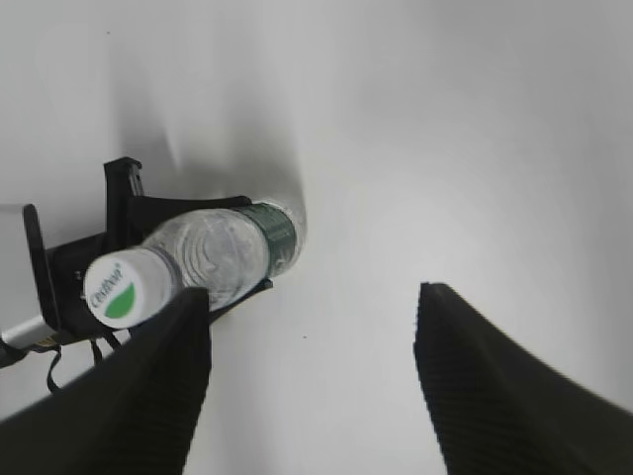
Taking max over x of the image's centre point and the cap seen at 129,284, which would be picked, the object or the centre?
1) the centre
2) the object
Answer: 1)
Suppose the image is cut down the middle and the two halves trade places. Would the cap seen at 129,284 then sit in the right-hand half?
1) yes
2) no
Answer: 1)
